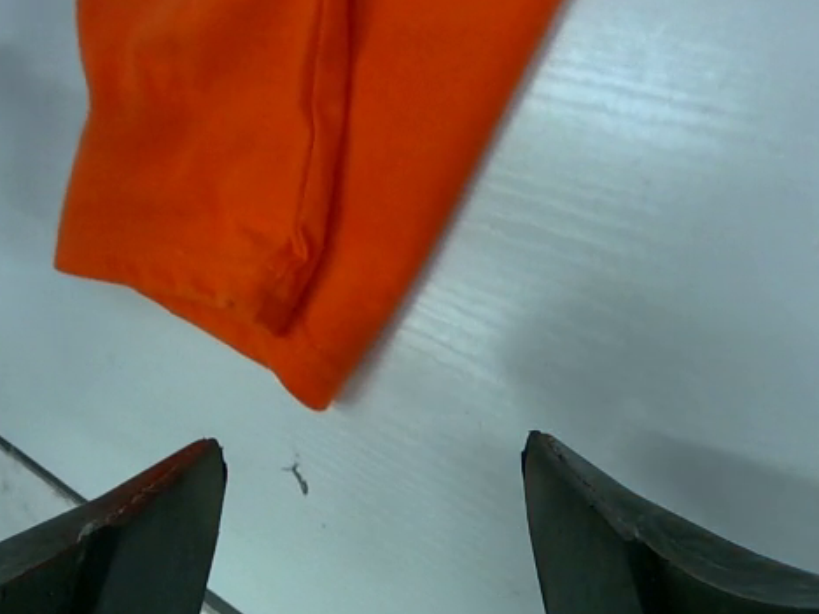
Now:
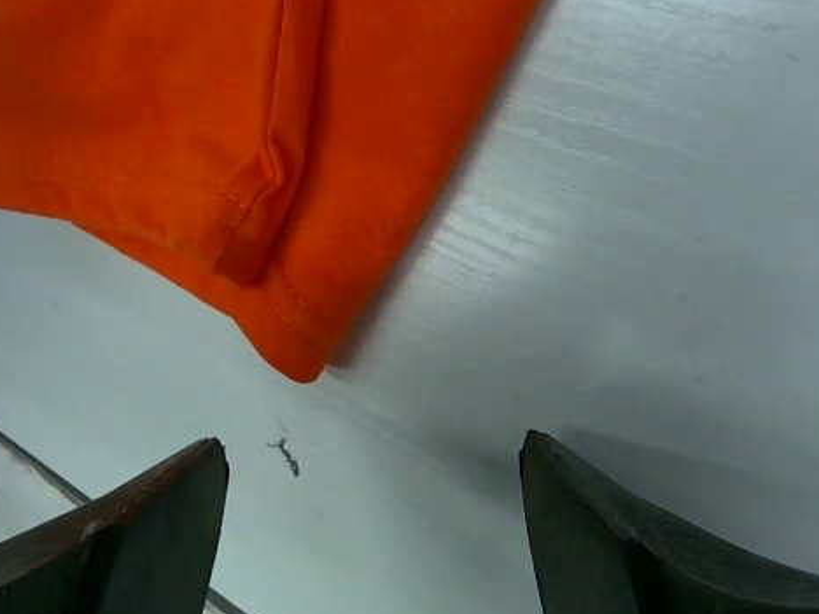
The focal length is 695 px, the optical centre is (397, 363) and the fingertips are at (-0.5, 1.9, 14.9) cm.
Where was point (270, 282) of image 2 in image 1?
[295, 333]
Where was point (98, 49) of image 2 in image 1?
[173, 163]
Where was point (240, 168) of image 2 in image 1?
[276, 249]
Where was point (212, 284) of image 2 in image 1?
[249, 334]
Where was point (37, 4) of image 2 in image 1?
[131, 128]
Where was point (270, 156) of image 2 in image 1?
[299, 241]
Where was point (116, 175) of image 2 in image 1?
[178, 253]
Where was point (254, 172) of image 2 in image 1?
[287, 252]
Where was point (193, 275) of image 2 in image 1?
[234, 329]
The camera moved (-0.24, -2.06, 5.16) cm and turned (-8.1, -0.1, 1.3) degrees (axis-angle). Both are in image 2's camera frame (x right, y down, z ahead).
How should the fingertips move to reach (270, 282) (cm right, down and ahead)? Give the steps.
In image 1: (295, 333)
Lens distortion: small
Corrected for the turn = (295, 333) rotated by (8.1, 0.1, -1.3) degrees = (293, 236)
Parallax in y = 236 - 282 = -46 px
Pixels from centre = 236 - 363 = -127 px
Depth = (focal length * move down - pixels from centre * move ahead) / parallax = (695 * (-2.06) - (-127) * 5.16) / (-46) = (-1431.7 - (-655.32)) / (-46) = -776.38 / (-46) = 16.9 cm
Right of the camera = (x - centre x) * depth / focal length = (270 - 397) * 16.9 / 695 = -3.1 cm
Down from the camera = (y - centre y) * depth / focal length = (282 - 363) * 16.9 / 695 = -2.0 cm
Offset = (right, down, depth) - fingertips = (-3.1, -2.0, 16.9) - (-0.5, 1.9, 14.9) = (-2.6, -3.9, 2.0) cm
Between the fingers? no
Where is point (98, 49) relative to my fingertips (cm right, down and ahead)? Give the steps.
In image 1: (173, 163)
Lens distortion: small
Corrected for the turn = (173, 163) rotated by (8.1, 0.1, -1.3) degrees = (157, 57)
Parallax in x = 157 - 98 = 59 px
Pixels from centre = 157 - 397 = -240 px
Depth = (focal length * move right - pixels from centre * move ahead) / parallax = (695 * (-0.24) - (-240) * 5.16) / 59 = (-166.8 - (-1238.4)) / 59 = 1071.6 / 59 = 18.2 cm
Right of the camera ≈ -7.9 cm
Down from the camera ≈ -8.3 cm
Offset = (right, down, depth) - fingertips = (-7.9, -8.3, 18.2) - (-0.5, 1.9, 14.9) = (-7.4, -10.2, 3.3) cm
Between the fingers? no
